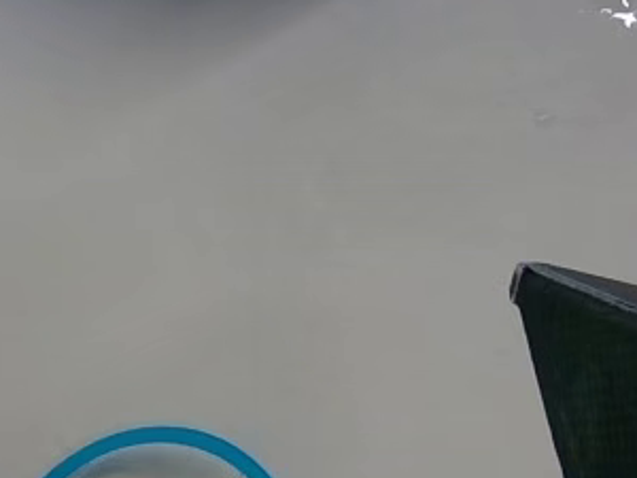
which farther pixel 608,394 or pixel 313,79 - Pixel 313,79
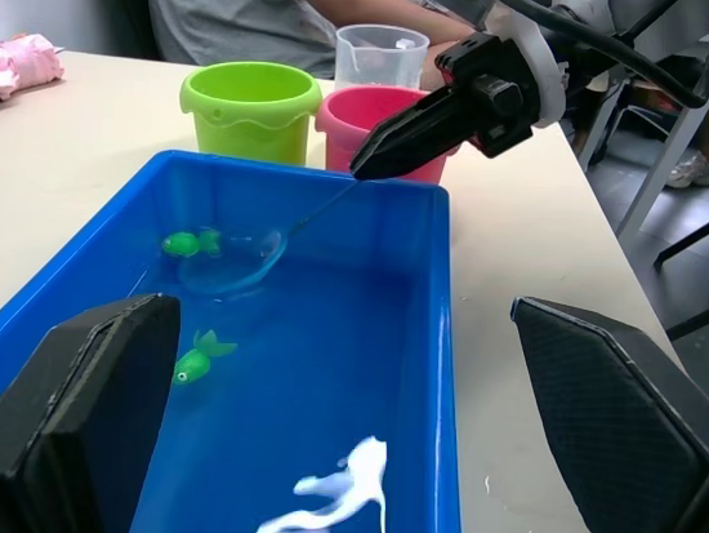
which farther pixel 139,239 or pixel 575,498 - Pixel 139,239
